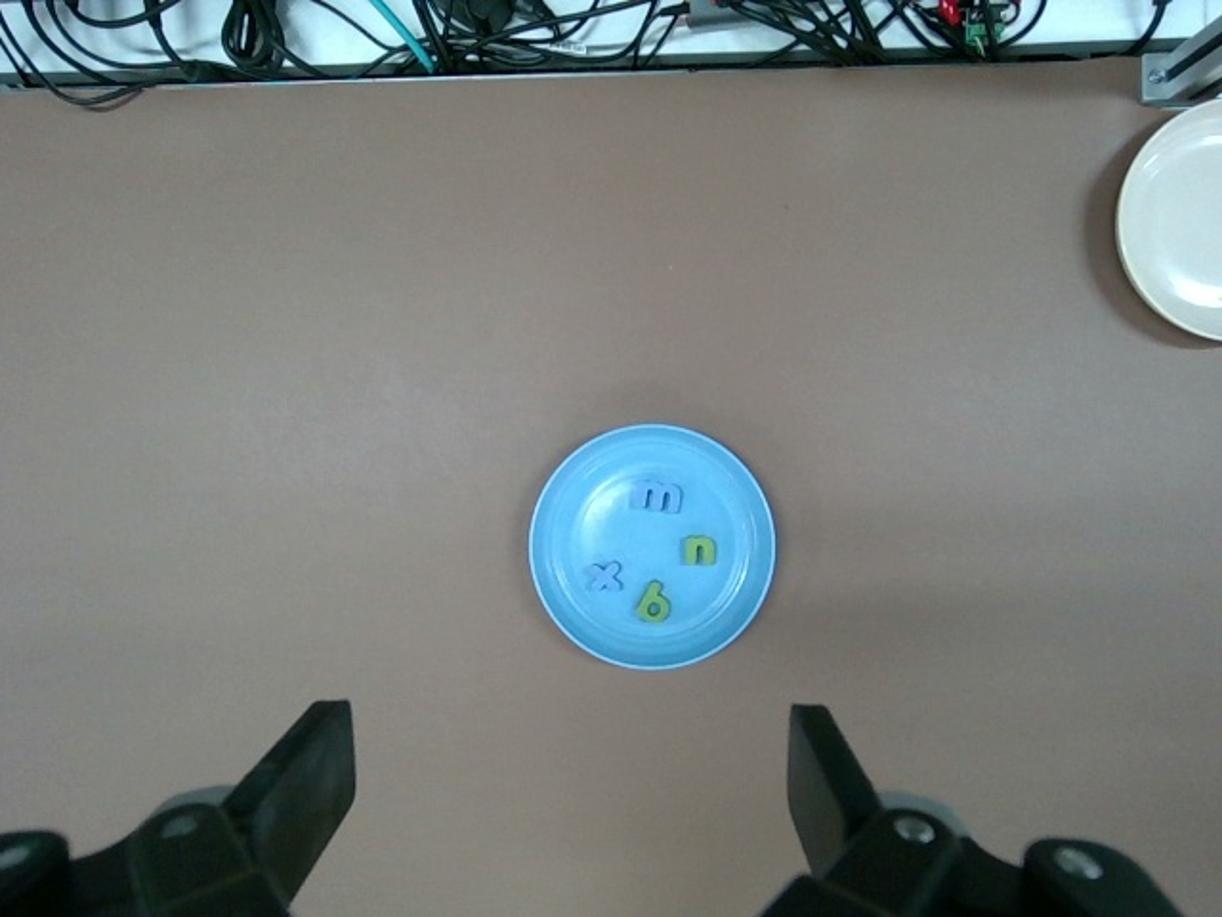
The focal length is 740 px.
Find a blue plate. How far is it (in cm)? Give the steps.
Pixel: (594, 518)
Edges: (529, 547), (776, 547)
Span in pixels = 776 - 529 = 247 px
Real span ~ 20.1 cm
Distance = focal length * real span / span in pixels = 740 * 20.1 / 247 = 60.2 cm
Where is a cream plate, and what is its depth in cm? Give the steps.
Pixel: (1184, 191)
Edges: (1168, 121), (1168, 321)
Span in pixels = 321 - 121 = 200 px
Real span ~ 16.5 cm
Distance = focal length * real span / span in pixels = 740 * 16.5 / 200 = 61.0 cm
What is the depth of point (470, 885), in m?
0.63
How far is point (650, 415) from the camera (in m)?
0.63
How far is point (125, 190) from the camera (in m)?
0.64
